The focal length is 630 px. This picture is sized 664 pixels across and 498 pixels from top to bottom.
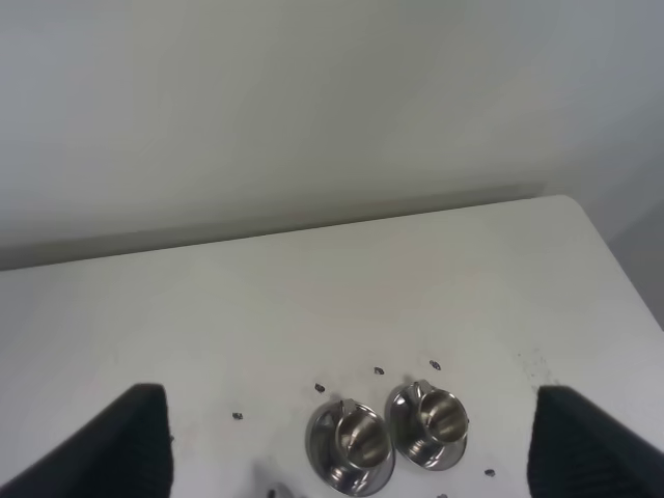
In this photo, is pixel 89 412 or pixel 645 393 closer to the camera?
pixel 89 412

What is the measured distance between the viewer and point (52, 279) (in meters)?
0.616

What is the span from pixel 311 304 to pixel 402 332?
0.115 meters

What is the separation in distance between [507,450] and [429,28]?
1.523ft

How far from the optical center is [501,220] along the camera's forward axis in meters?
0.931

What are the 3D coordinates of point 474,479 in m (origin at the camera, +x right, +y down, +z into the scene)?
(0.147, 0.241, 0.678)

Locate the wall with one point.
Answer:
(311, 103)

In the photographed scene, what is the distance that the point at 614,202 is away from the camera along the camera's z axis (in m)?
1.278

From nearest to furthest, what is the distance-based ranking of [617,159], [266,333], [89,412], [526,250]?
[89,412] < [266,333] < [526,250] < [617,159]

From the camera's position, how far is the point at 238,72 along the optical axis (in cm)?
58.3

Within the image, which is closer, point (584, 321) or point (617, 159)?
point (584, 321)

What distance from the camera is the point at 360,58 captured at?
62.7 centimetres

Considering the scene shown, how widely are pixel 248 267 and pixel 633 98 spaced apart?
0.612 metres

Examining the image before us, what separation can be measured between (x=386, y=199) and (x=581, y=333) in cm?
32.4

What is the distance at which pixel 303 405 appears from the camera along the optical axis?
2.116 feet

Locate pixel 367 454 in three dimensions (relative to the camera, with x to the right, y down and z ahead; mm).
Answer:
(29, 193, 608)

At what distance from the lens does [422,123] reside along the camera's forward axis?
77.0 centimetres

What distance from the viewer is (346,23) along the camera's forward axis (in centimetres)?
57.9
